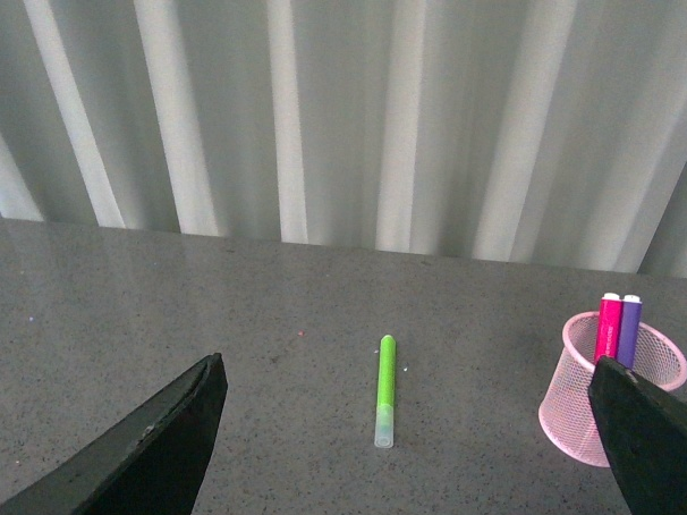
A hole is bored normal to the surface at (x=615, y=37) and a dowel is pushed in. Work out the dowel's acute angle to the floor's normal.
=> 83°.
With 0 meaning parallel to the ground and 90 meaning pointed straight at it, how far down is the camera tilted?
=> 29°.
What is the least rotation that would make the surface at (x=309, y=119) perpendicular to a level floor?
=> 0°.
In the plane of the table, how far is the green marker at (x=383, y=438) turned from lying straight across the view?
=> 84°.
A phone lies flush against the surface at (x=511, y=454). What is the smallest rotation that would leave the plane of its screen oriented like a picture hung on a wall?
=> 90°.
